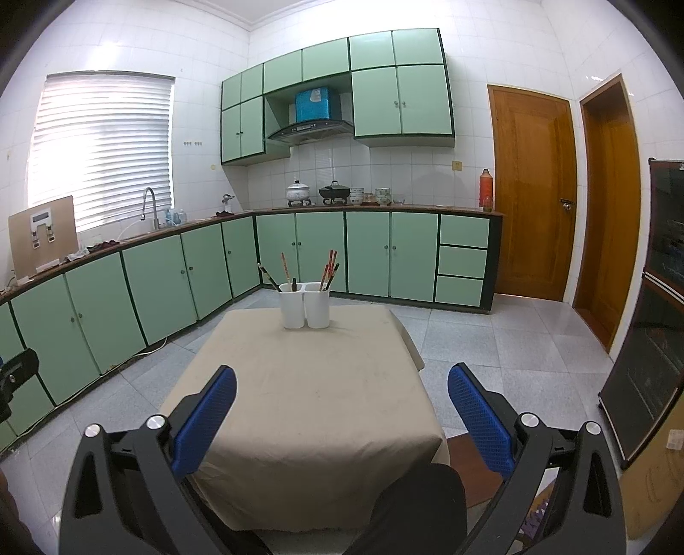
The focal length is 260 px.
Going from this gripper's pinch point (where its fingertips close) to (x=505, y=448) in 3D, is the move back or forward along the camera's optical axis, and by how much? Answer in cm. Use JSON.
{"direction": "back", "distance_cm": 6.3}

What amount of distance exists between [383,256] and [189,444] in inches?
79.58

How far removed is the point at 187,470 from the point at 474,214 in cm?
196.5

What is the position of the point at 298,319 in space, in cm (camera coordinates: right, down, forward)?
(-13.0, 8.8, 77.7)

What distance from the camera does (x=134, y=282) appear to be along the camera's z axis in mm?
1313

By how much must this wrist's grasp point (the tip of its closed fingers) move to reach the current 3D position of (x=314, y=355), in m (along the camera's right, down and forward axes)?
(-0.072, 0.129, 0.521)

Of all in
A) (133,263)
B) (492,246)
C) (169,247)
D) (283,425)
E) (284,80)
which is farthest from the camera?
(284,80)

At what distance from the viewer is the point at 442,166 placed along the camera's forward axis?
6.813 feet

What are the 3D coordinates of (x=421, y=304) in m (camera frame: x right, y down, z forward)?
(0.641, 0.113, 2.059)

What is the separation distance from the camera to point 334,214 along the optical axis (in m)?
2.06

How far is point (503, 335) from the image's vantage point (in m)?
1.56

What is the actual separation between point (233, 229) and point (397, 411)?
84.51 inches

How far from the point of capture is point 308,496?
39.5 centimetres

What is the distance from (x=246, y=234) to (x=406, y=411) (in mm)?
2258

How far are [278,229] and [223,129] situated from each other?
4.608 feet

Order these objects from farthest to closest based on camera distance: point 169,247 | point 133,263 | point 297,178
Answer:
point 297,178, point 169,247, point 133,263

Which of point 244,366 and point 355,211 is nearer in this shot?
point 244,366

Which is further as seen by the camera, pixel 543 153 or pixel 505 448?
pixel 543 153

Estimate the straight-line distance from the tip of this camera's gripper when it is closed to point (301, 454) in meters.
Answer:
0.36

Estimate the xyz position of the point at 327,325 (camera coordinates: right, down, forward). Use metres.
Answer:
(-0.044, 0.108, 0.787)

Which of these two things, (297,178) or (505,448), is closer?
(505,448)

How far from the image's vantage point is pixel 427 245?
1861 millimetres

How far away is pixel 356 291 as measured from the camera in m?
2.23

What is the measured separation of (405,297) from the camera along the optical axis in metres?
2.08

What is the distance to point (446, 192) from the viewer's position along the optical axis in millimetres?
2148

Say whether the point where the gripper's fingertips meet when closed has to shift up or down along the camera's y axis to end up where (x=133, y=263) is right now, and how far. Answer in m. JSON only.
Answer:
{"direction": "up", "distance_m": 0.212}

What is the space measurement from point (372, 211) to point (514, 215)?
1.35 m
